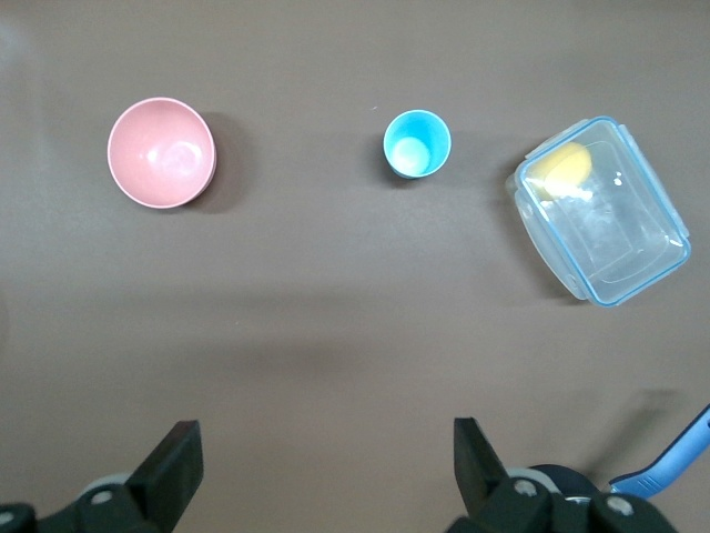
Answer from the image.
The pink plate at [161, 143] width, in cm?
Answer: roughly 13.4 cm
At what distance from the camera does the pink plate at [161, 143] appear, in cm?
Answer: roughly 56.8 cm
